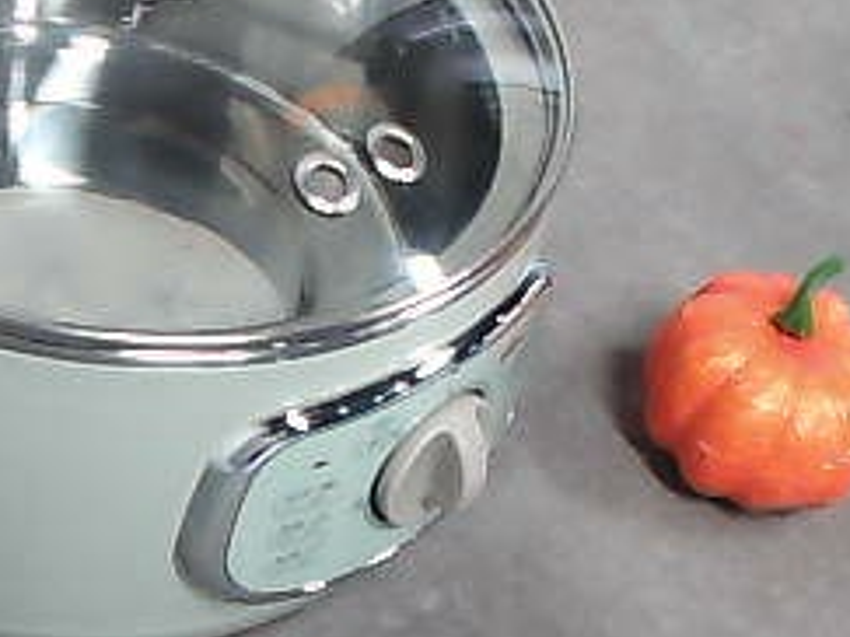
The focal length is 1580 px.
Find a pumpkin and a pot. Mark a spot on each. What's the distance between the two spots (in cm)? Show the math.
Pumpkin: at (774, 393), depth: about 50.0 cm
Pot: at (15, 407), depth: about 33.7 cm
Gap across the image: about 19.5 cm
Depth gap = 50.0 - 33.7 = 16.3 cm
Straight-line distance = sqrt(gap across the image^2 + depth gap^2) = sqrt(19.5^2 + 16.3^2) = 25.4 cm
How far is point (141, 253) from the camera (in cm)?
51.8
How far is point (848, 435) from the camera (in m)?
0.51
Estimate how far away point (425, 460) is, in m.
0.40
